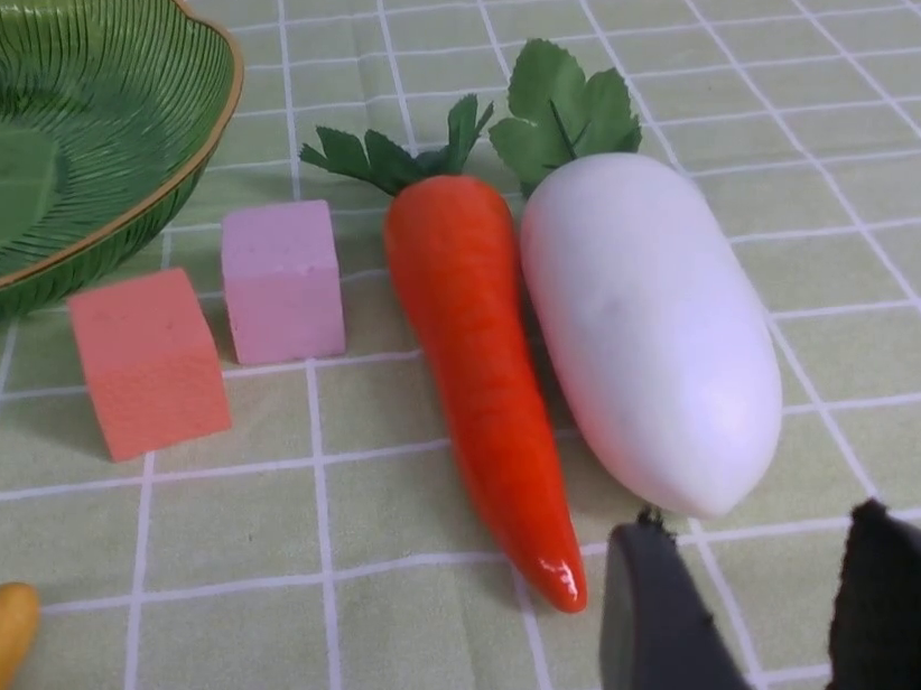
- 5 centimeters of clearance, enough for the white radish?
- no
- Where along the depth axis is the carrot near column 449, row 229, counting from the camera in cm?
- 32.9 centimeters
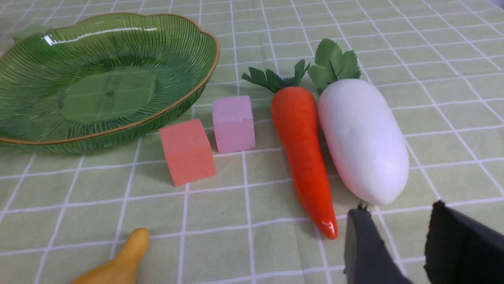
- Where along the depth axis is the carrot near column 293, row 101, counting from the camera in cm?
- 33.3 centimeters
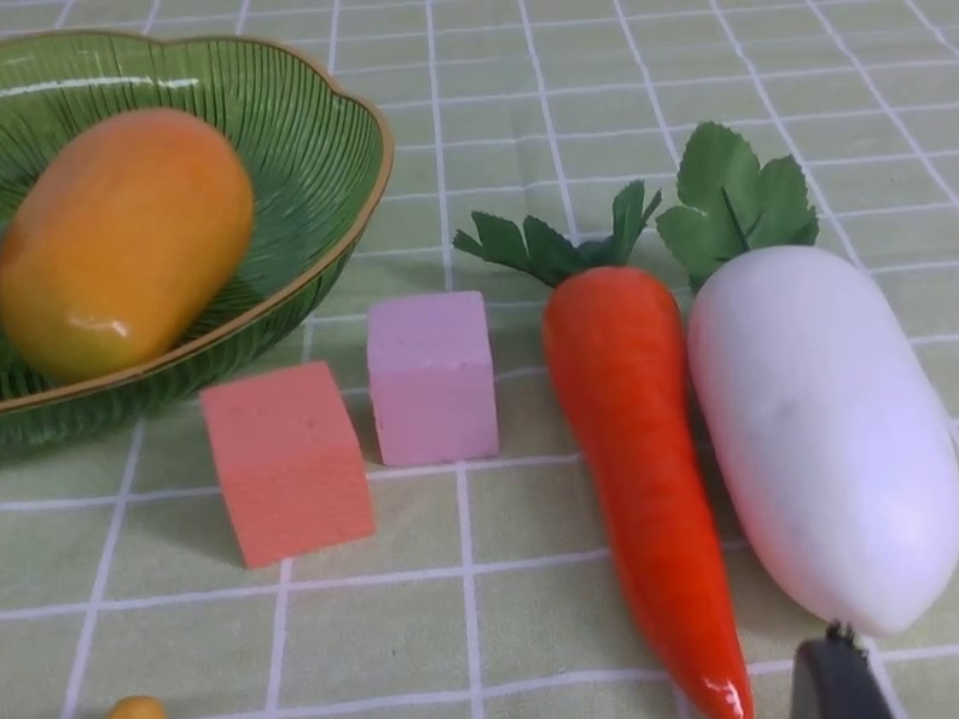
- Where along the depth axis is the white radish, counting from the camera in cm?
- 28.0 centimeters
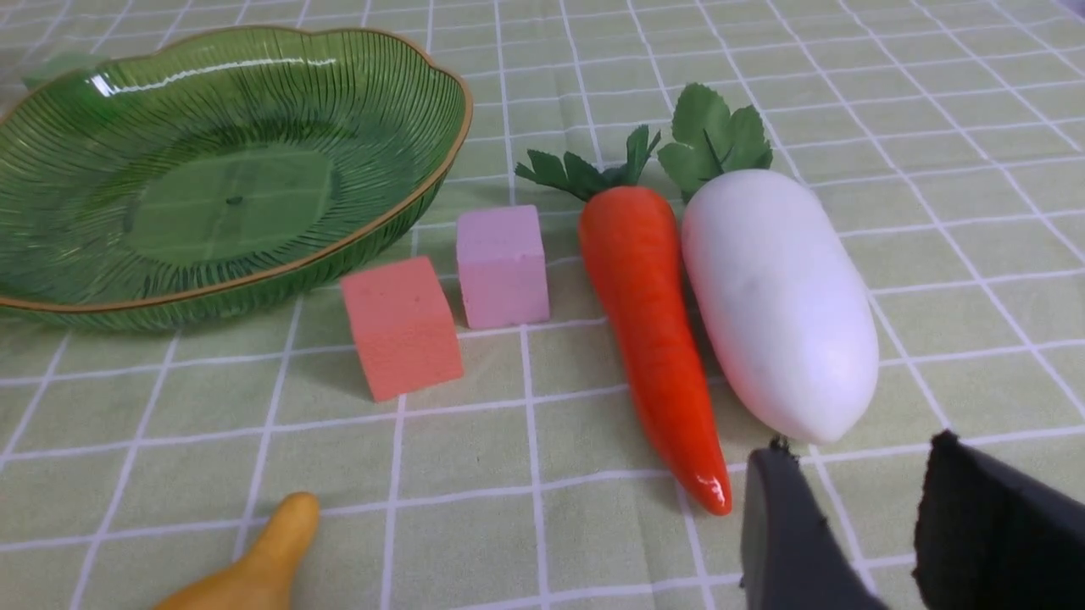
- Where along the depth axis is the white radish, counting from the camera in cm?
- 28.2 centimeters
